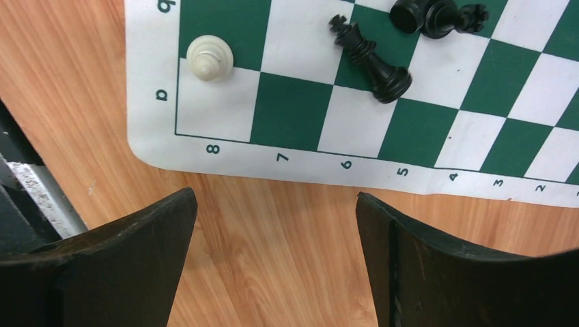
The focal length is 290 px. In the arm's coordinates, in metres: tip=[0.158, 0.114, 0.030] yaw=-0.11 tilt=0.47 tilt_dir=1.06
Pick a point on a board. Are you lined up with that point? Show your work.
Board: at (475, 137)
Going straight down, the gripper lands at: (270, 180)
Gap right in the picture ≈ 0.125 m
Gap up in the picture ≈ 0.017 m
Picture right, in the arm's axes = (cos(yaw), sin(yaw)) = (cos(-0.11), sin(-0.11)) = (0.994, -0.110)
Picture up, in the arm's axes = (-sin(yaw), cos(yaw)) = (0.110, 0.994)
Move = gap right · picture right + gap up · picture up = 0.125 · (0.994, -0.110) + 0.017 · (0.110, 0.994) = (0.126, 0.003) m
New position = tip + move = (0.158, 0.114) + (0.126, 0.003) = (0.284, 0.117) m
Distance to move = √(0.126² + 0.003²) = 0.126 m
Lined up (within 0.02 m)? 0.126 ≥ 0.02, so no
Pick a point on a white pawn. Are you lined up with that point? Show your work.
White pawn: at (209, 54)
Going straight down, the gripper lands at: (270, 180)
Gap right in the picture ≈ -0.025 m
Gap up in the picture ≈ 0.069 m
Picture right, in the arm's axes = (cos(yaw), sin(yaw)) = (cos(-0.11), sin(-0.11)) = (0.994, -0.110)
Picture up, in the arm's axes = (-sin(yaw), cos(yaw)) = (0.110, 0.994)
Move = gap right · picture right + gap up · picture up = -0.025 · (0.994, -0.110) + 0.069 · (0.110, 0.994) = (-0.017, 0.071) m
New position = tip + move = (0.158, 0.114) + (-0.017, 0.071) = (0.141, 0.185) m
Distance to move = √((-0.017)² + 0.071²) = 0.073 m
Lined up (within 0.02 m)? 0.073 ≥ 0.02, so no
